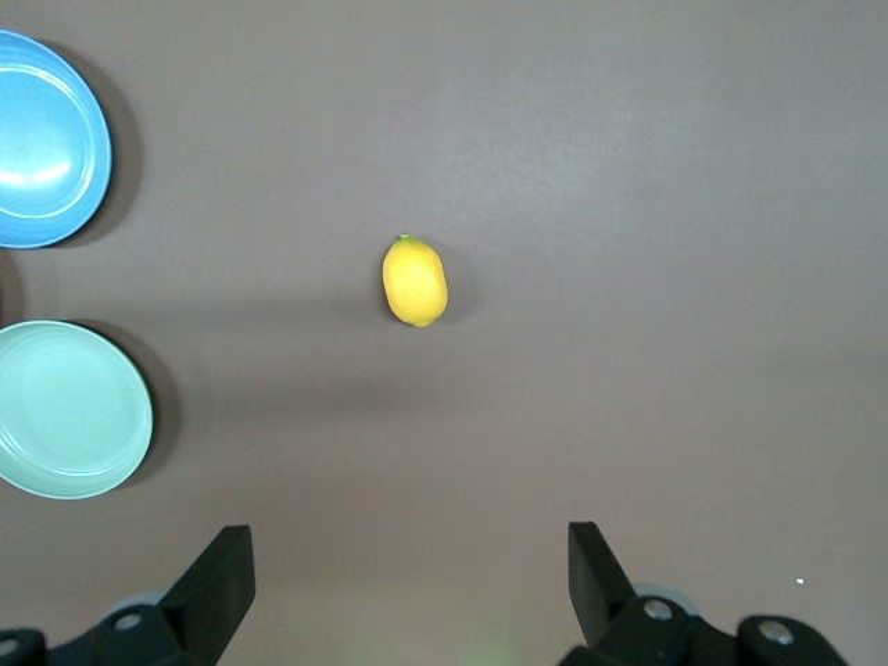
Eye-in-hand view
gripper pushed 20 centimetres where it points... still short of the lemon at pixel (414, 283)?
yes
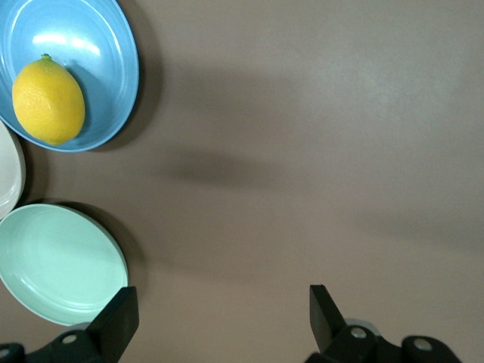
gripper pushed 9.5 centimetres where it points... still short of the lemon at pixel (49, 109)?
yes
